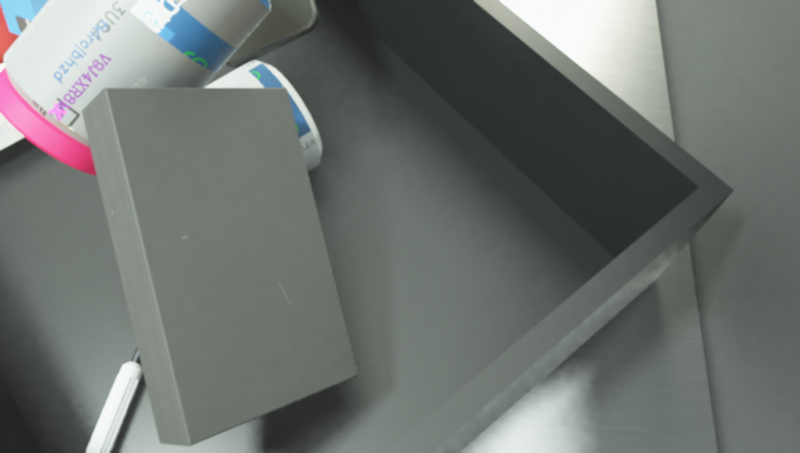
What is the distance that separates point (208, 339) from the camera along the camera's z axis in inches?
12.47

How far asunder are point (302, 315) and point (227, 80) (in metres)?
0.176

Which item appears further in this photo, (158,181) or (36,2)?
(36,2)

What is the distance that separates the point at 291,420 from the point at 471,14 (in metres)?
0.289

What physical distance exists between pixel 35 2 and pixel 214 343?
318 millimetres

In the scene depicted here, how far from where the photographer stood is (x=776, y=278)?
355 millimetres

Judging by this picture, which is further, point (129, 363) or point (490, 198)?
point (490, 198)

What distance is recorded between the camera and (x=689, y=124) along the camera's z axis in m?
0.494

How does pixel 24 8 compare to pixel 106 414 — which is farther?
pixel 24 8

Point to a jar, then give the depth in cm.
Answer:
(112, 57), 32.6 cm

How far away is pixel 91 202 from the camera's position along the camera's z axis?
48.3cm

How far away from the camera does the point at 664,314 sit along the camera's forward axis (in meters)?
0.445

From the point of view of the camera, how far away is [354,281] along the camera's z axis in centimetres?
45.3

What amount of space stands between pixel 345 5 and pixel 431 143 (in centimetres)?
16.5

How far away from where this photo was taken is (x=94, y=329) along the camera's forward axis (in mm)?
436

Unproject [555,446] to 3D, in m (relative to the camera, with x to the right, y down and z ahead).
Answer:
(0.097, 0.138, 0.404)

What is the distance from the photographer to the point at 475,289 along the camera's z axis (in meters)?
0.450

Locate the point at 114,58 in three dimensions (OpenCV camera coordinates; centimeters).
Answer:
(-14.4, -8.5, 32.6)
